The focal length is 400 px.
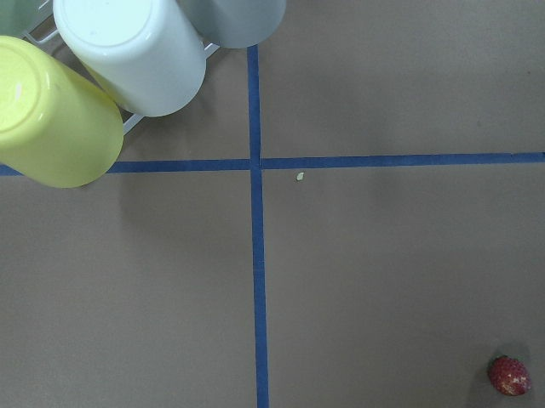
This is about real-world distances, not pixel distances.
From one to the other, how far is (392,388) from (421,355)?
37mm

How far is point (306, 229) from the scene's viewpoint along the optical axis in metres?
0.344

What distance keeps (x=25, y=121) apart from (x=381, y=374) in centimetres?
31.5

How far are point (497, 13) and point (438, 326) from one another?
296mm

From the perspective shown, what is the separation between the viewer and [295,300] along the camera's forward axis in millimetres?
339

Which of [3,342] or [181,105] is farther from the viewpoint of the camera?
[3,342]

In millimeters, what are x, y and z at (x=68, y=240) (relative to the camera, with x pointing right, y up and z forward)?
(-173, -29, 334)

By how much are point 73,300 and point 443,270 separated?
31.6cm

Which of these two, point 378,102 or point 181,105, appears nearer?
point 181,105

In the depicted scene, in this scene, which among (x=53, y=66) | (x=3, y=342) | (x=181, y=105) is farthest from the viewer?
(x=3, y=342)

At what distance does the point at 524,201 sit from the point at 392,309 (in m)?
0.156

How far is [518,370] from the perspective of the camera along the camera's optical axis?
321mm

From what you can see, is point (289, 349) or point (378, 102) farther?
point (378, 102)

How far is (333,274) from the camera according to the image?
342 mm

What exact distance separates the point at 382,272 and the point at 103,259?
0.783 ft

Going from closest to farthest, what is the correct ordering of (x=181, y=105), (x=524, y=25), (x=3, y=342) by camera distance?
(x=181, y=105)
(x=3, y=342)
(x=524, y=25)

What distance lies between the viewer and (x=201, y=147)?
347 mm

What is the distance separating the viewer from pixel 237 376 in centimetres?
33.1

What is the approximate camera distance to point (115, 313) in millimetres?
331

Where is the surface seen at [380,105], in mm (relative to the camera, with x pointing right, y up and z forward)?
(97, 91, 357)

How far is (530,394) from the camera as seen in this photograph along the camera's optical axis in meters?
0.340

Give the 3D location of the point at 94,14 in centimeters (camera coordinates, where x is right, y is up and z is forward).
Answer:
(-8.8, 9.5, 19.4)

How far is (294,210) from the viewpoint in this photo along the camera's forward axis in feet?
1.133
